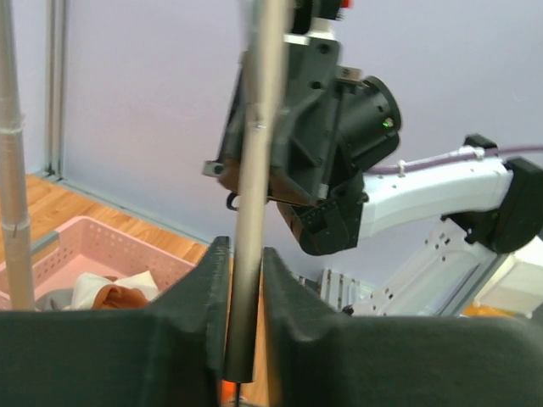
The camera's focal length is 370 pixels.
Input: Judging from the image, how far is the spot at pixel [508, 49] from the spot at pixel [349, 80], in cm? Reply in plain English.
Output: Measured point to point, the spot at pixel [508, 49] and the spot at pixel [349, 80] are 53.6 cm apart.
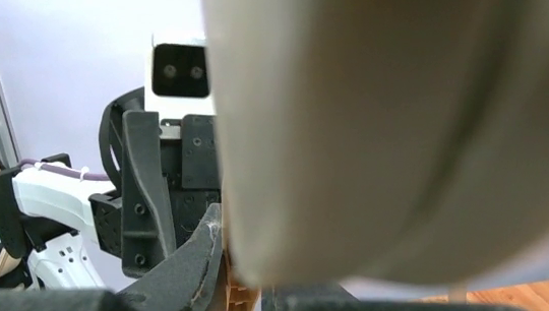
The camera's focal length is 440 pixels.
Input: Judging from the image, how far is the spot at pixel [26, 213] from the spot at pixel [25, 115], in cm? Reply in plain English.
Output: Measured point to point, the spot at pixel [26, 213] and the spot at pixel [25, 115] are 28.9 cm apart.
